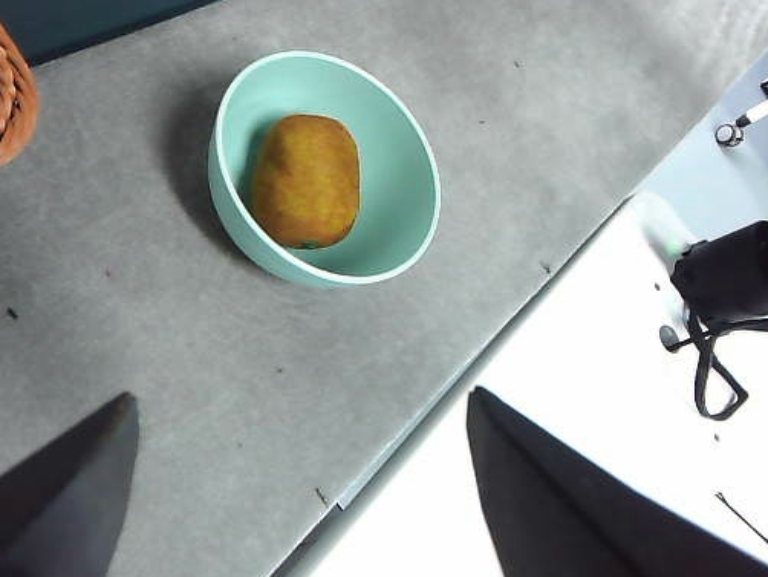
With a tolerance of 4cm, is the gripper pointed at the teal bowl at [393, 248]?
no
How far forward must the end effector still travel before its fingertips come level with the yellow-brown fruit? I need it in centimetres.
21.4cm
sideways move needed to align with the yellow-brown fruit? I need it in centimetres.
left 0.2cm
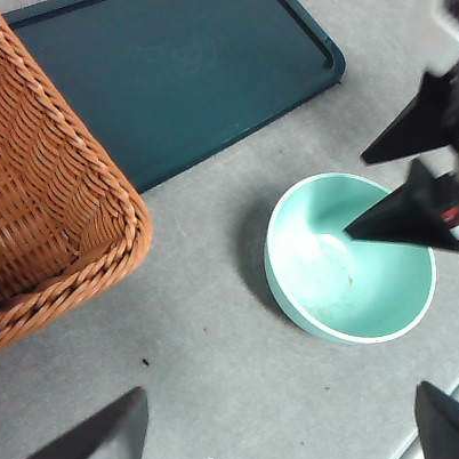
How far forward must the end effector still travel before its fingertips come level with the flat dark tray at [174, 80]? I need it in centimetres.
32.4cm
sideways move needed to align with the wicker basket at [37, 206]? I need it in centimetres.
left 15.6cm
